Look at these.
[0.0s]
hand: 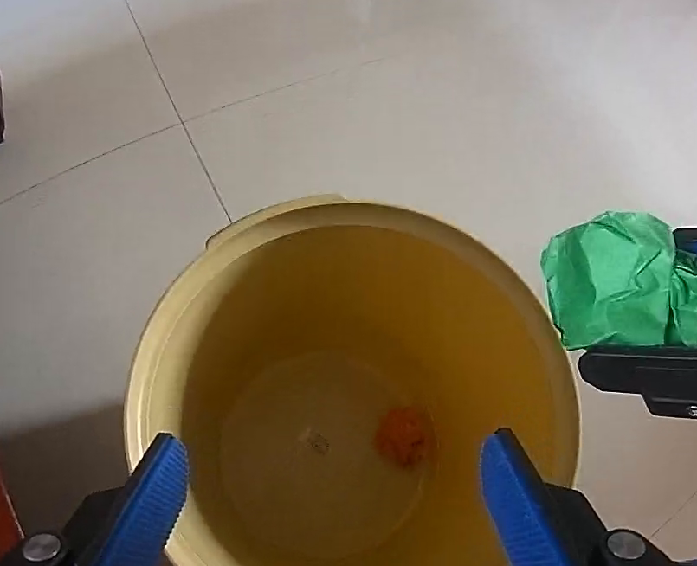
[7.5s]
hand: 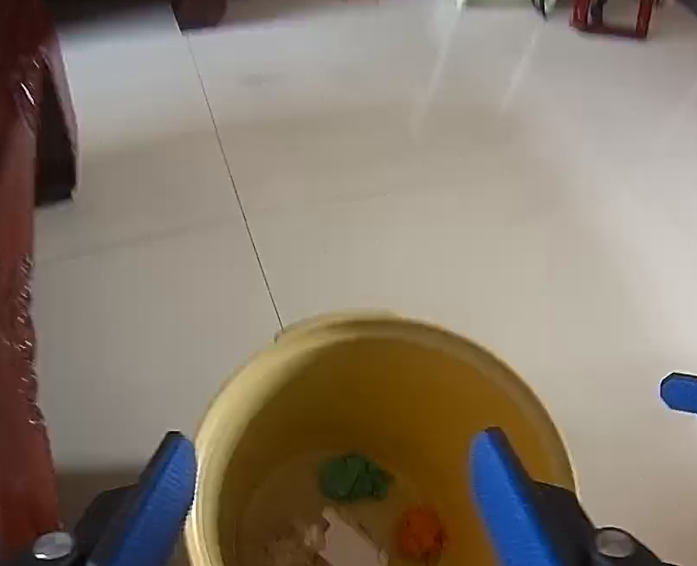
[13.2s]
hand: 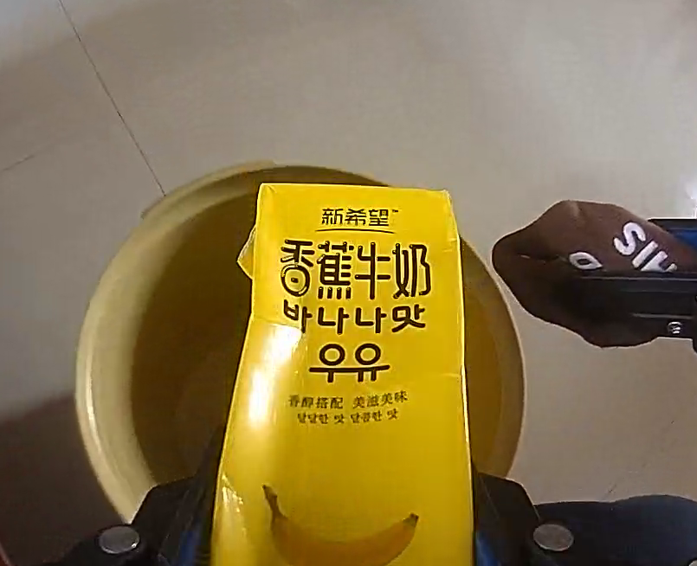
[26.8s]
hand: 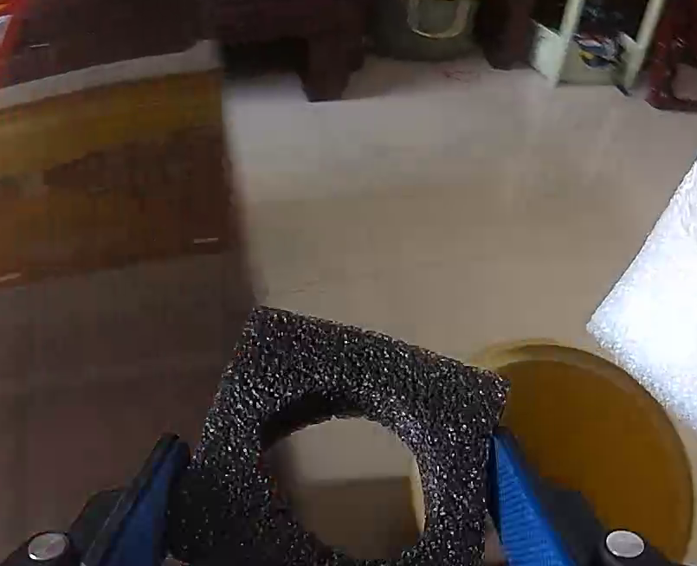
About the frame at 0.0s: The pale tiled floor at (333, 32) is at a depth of 80.9 centimeters.
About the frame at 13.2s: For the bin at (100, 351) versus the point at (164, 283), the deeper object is the point at (164, 283).
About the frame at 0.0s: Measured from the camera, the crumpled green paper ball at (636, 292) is 13.8 centimeters away.
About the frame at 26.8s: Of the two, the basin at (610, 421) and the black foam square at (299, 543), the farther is the basin.
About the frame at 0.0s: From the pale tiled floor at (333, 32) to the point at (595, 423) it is 70.5 centimeters.
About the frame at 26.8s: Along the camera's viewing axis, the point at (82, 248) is 20.7 centimeters out.
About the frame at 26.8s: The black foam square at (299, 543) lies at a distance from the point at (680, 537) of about 45.5 centimeters.
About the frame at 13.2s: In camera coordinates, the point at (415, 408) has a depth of 9.7 centimeters.
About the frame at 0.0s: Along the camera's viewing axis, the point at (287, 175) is 68.6 centimeters out.
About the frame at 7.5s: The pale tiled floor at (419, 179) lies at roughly 89.8 centimeters from the camera.
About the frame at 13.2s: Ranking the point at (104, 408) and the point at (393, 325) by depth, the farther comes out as the point at (104, 408).
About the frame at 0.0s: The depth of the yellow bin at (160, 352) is 30.5 centimeters.
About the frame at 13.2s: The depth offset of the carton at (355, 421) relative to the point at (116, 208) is -52.4 centimeters.
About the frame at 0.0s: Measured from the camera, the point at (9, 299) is 56.5 centimeters away.
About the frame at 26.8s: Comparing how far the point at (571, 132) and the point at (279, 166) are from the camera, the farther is the point at (571, 132).
